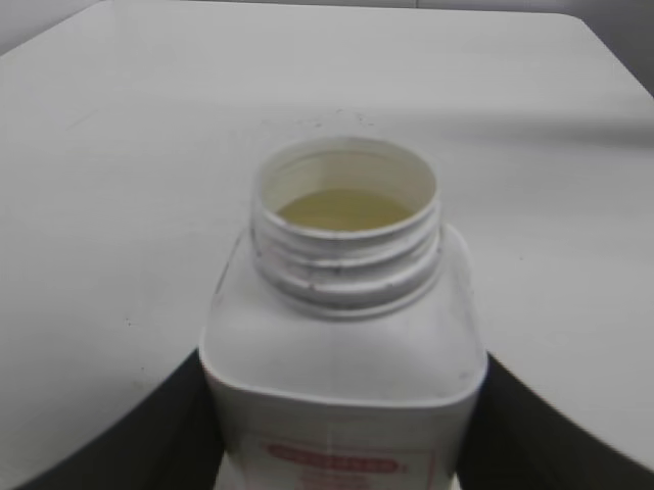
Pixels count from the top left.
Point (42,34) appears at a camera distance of 20.8 inches.
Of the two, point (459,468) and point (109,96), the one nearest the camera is point (459,468).
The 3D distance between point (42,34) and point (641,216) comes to 22.4 inches.
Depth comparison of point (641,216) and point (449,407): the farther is point (641,216).
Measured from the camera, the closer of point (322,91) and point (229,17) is point (322,91).
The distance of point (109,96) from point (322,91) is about 6.8 inches.
